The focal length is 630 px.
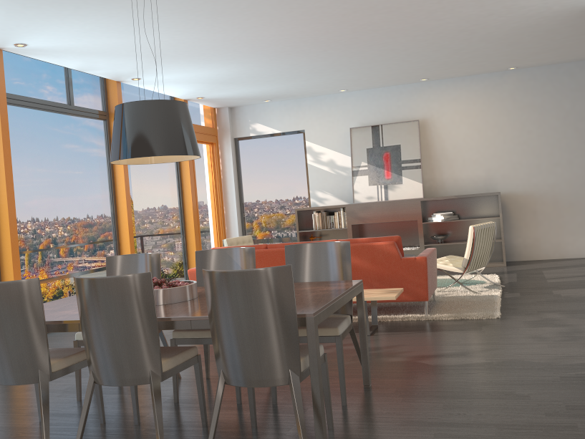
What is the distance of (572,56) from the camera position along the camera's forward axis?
963 cm

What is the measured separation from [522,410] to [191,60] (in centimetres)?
592

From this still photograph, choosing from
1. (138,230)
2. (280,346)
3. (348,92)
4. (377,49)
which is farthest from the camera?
(348,92)

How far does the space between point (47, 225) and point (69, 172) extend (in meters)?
0.80

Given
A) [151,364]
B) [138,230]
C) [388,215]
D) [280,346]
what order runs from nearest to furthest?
[280,346] < [151,364] < [138,230] < [388,215]

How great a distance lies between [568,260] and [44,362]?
8.63 meters

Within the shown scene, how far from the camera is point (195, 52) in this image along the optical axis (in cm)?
755

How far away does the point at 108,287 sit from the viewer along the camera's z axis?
10.6 feet

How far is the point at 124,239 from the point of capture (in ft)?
29.1

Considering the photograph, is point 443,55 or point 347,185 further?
point 347,185

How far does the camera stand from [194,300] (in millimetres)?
3939

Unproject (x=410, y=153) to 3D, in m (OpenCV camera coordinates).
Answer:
(2.00, -1.12, 10.70)

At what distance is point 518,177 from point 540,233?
0.98 meters

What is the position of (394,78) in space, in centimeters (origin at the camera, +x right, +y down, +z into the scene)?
(167, -230, 1025)

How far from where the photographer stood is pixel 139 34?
6587 mm

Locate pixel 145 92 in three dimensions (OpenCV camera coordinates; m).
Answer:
(-2.28, -1.99, 9.87)

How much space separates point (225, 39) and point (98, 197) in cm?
292

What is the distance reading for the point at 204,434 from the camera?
362cm

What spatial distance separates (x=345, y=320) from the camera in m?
4.13

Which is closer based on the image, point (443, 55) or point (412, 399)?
point (412, 399)

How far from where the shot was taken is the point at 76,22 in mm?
6040

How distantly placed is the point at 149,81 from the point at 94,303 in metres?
6.30

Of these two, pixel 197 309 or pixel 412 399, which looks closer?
pixel 197 309
